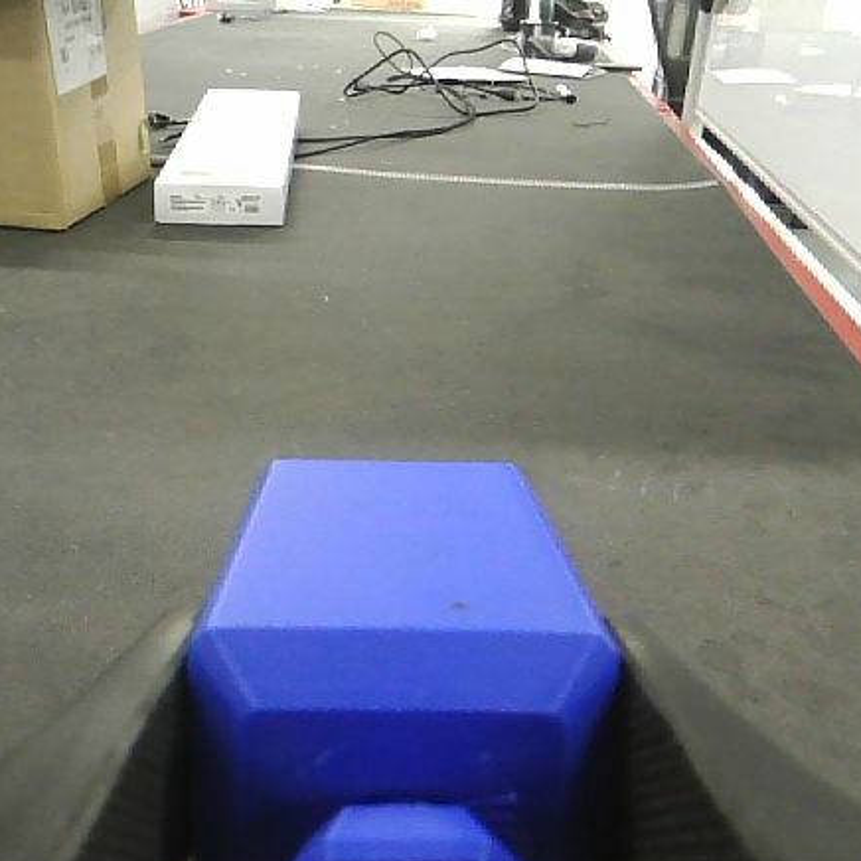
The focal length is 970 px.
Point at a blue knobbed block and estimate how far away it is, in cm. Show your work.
Location: (403, 646)
Opposite edges: (196, 704), (607, 704)
Size in the image = 607 - 196 = 411 px
Actual size ≈ 4.3 cm
Depth = focal length · actual size / size in the image = 970 · 4.3 / 411 = 10.1 cm
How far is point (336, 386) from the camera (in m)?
0.733
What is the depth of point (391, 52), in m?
2.199
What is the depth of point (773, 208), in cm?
127.4
